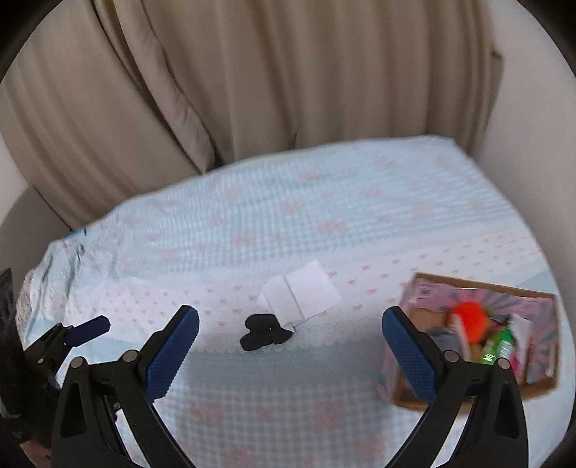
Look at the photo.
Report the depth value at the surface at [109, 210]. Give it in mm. 832 millimeters
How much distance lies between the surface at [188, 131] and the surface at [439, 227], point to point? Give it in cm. 75.0 centimeters
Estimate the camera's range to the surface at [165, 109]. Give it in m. 0.502 meters
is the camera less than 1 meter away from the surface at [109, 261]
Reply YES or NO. YES
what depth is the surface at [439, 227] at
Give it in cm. 40.1 centimeters
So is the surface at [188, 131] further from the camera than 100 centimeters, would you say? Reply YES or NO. NO
